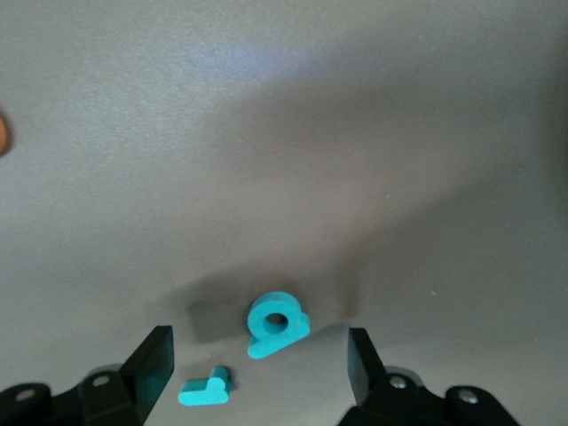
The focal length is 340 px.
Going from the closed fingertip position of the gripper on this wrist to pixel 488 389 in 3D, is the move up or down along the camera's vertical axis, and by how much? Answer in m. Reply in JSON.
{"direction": "down", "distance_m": 0.024}

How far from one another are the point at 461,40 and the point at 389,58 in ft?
0.081

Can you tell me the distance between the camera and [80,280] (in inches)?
6.26

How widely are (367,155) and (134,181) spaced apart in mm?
95

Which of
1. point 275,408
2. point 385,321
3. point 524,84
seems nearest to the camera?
point 524,84

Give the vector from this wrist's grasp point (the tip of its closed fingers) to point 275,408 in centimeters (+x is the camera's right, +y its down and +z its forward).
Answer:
(0.5, 4.0, 1.1)

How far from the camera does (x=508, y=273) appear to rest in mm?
144

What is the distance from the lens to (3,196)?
0.148 meters

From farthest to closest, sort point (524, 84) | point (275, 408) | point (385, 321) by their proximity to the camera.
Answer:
point (275, 408) → point (385, 321) → point (524, 84)

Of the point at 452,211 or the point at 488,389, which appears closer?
the point at 452,211

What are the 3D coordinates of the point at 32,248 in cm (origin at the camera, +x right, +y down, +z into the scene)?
(-11.6, 1.6, 15.5)

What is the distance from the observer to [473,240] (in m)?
0.140

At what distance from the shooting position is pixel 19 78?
132 mm

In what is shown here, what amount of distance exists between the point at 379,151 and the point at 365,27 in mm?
44

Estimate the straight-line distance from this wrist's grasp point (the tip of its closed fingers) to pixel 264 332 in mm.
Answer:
16

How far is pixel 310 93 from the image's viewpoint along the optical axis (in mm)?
127

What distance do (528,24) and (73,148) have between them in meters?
0.175

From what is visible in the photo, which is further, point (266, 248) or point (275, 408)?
point (275, 408)

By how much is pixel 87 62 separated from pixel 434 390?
0.684 ft

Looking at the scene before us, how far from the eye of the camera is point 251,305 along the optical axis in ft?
0.515

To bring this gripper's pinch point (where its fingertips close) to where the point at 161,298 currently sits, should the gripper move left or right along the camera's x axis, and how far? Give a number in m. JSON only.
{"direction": "left", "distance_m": 0.047}

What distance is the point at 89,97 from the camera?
0.133m

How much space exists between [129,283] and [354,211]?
4.21 inches

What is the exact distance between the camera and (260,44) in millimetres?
123

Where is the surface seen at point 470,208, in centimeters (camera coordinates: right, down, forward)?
(7.4, -0.3, 13.6)

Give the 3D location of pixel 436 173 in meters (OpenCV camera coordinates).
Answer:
(0.058, -0.016, 0.133)
